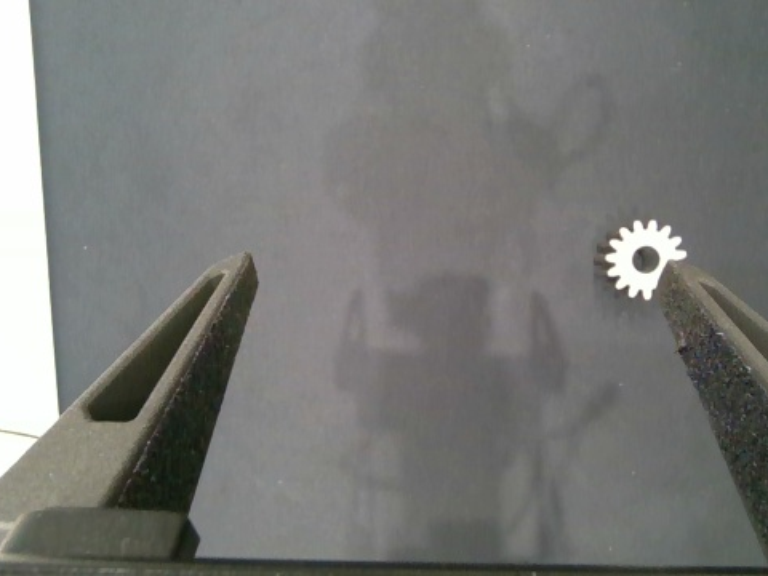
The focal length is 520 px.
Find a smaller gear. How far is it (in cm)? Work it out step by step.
Position in the image: (647, 242)
Opposite edges: (616, 286), (666, 226)
Size in pixels = √((666 − 616)² + (286 − 226)²) = 78 px
Actual size ≈ 4.1 cm
Depth = focal length × actual size ÷ size in pixels = 520 × 4.1 ÷ 78 = 27.3 cm
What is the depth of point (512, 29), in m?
0.302
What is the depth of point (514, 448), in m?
0.311
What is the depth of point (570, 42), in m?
0.300
